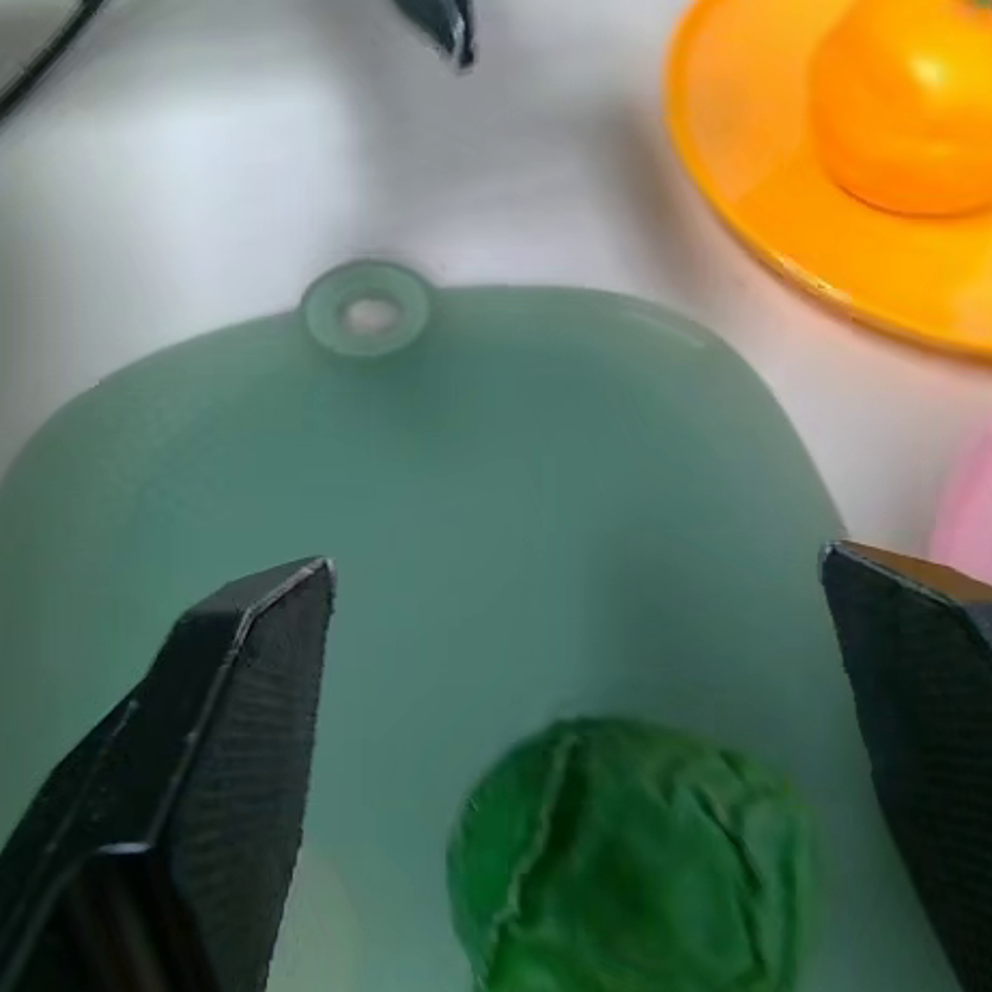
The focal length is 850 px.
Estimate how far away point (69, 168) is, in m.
0.256
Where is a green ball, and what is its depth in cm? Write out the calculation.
Position in the image: (635, 857)
Opposite edges: (446, 863), (814, 863)
Apparent size = 814 - 446 = 368 px
Real size ≈ 6.2 cm
Depth = focal length * real size / apparent size = 850 * 6.2 / 368 = 14.3 cm
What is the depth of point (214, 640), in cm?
7.3
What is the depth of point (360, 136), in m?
0.265
